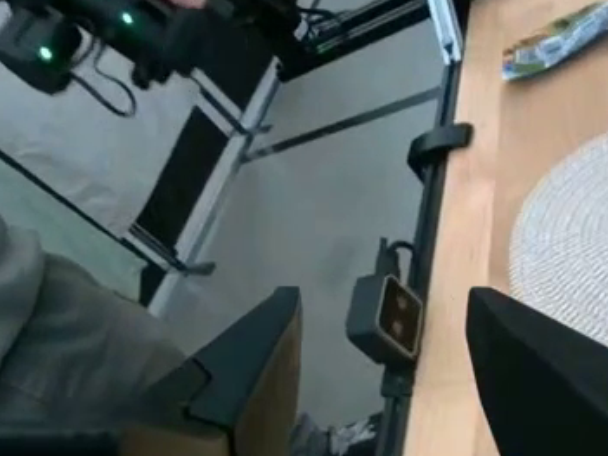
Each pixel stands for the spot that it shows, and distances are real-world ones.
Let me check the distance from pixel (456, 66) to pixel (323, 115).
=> 1996 millimeters
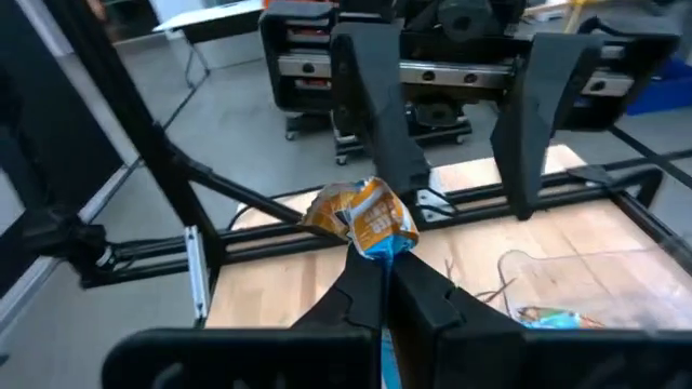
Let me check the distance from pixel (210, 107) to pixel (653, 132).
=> 3705 millimeters
